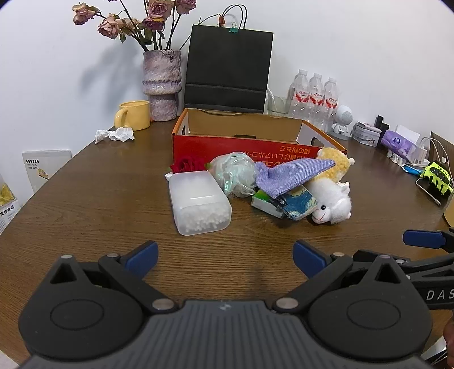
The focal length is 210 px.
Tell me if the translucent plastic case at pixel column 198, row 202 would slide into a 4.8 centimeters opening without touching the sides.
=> Nope
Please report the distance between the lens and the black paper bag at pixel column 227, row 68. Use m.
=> Approximately 0.575 meters.
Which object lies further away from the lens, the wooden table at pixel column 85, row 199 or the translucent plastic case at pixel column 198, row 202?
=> The wooden table, I'd say.
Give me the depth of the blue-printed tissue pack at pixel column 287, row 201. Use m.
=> The blue-printed tissue pack at pixel column 287, row 201 sits about 0.265 meters away.
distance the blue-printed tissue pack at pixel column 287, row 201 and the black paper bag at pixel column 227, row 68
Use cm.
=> Estimated: 50.2 centimeters.
